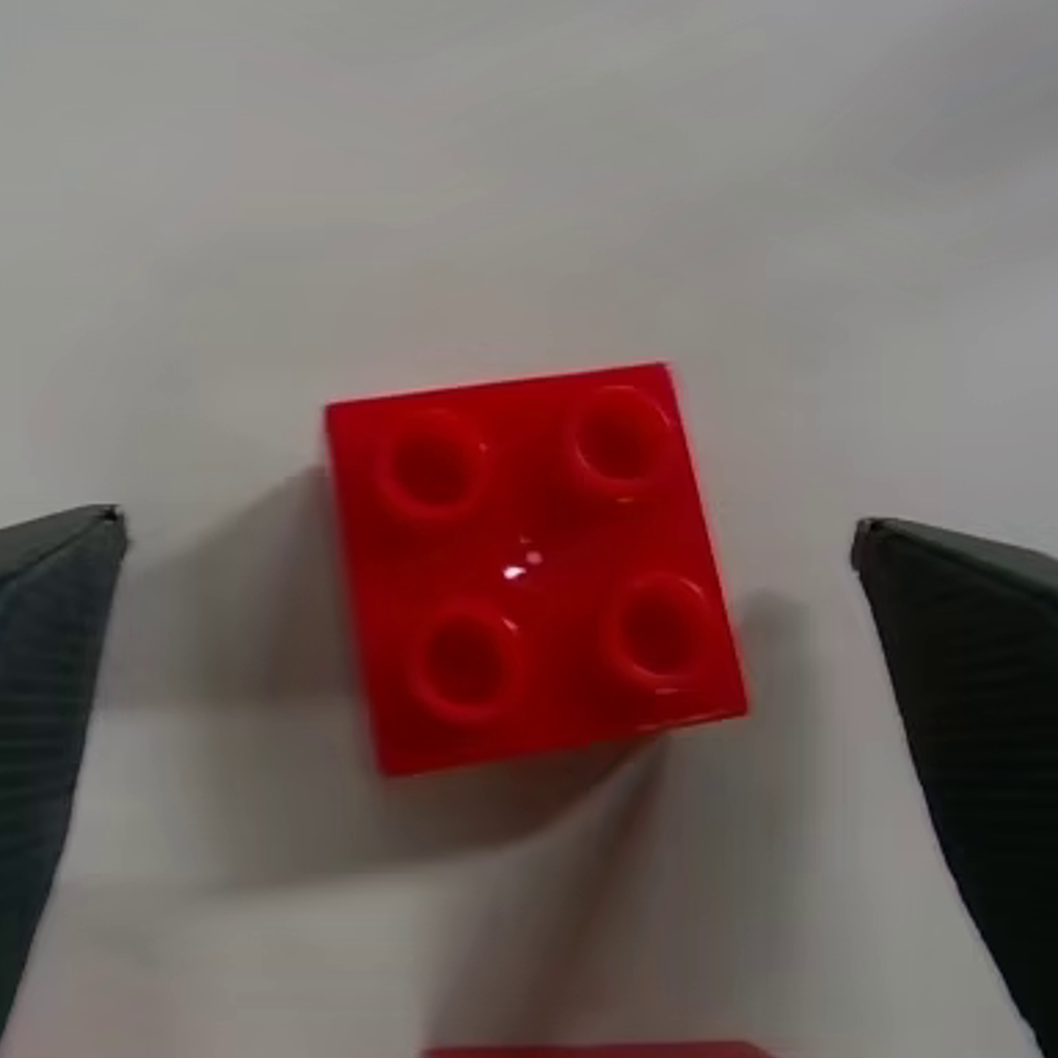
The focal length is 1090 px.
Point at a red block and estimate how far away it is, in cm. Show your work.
Location: (533, 574)
Edge pixels: (505, 385), (562, 744)
Size in the image = sqrt((562 - 505)^2 + (744 - 385)^2) = 363 px
Real size ≈ 3.0 cm
Distance from the camera = focal length * real size / size in the image = 1090 * 3.0 / 363 = 9.0 cm
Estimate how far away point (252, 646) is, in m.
0.10
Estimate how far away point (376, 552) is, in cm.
9.0
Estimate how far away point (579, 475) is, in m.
0.09
